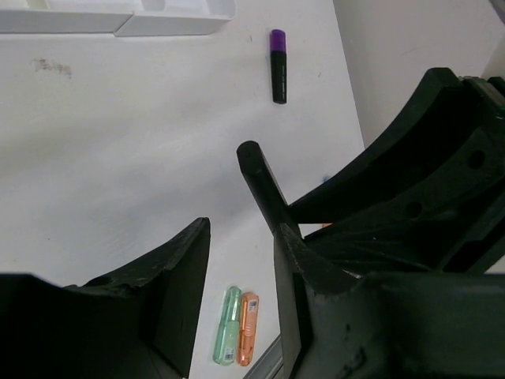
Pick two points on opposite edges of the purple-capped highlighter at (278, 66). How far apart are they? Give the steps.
True size ~ 10.8 cm
Edge pixels: (277, 29), (279, 103)
Apparent size = sqrt((279 - 277)**2 + (103 - 29)**2) = 74 px
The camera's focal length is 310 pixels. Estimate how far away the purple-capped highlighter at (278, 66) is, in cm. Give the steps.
Distance = focal length * true size / apparent size = 310 * 10.8 / 74 = 45.2 cm
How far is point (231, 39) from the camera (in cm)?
39.8
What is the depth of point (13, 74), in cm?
22.9
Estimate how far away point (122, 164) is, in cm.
28.6
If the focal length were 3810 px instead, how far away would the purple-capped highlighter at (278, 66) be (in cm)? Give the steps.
Distance = focal length * true size / apparent size = 3810 * 10.8 / 74 = 556.1 cm
